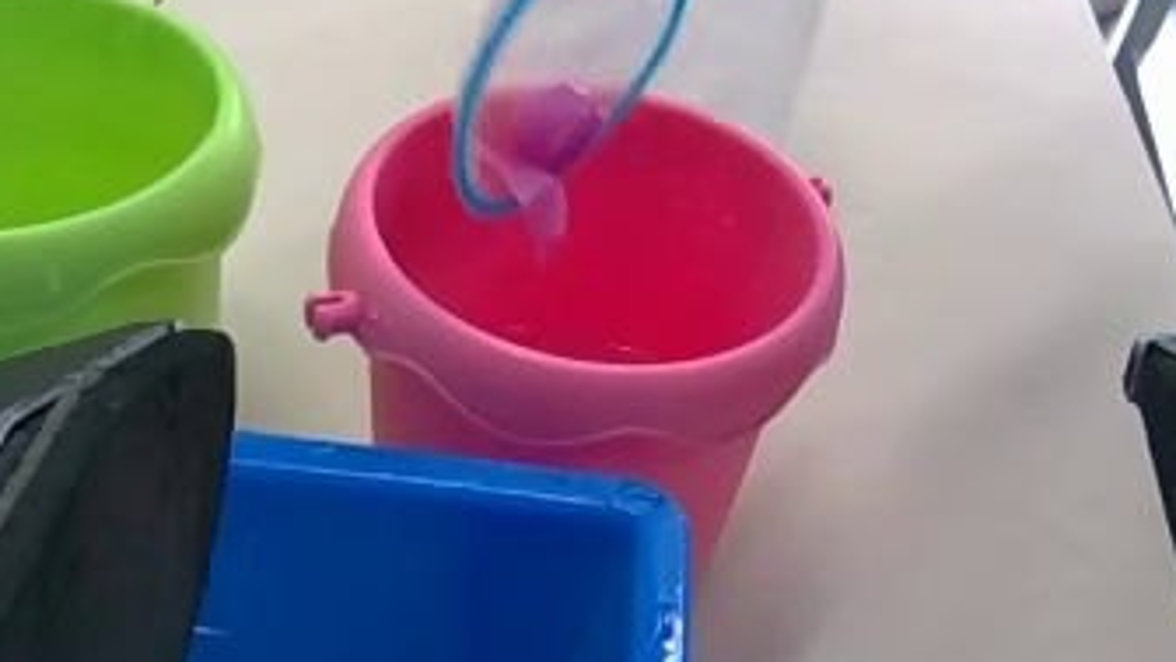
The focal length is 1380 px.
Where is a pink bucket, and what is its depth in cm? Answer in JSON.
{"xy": [645, 323], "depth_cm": 36.8}
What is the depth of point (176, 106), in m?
0.35
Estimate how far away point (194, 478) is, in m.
0.09
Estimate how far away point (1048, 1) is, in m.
0.69
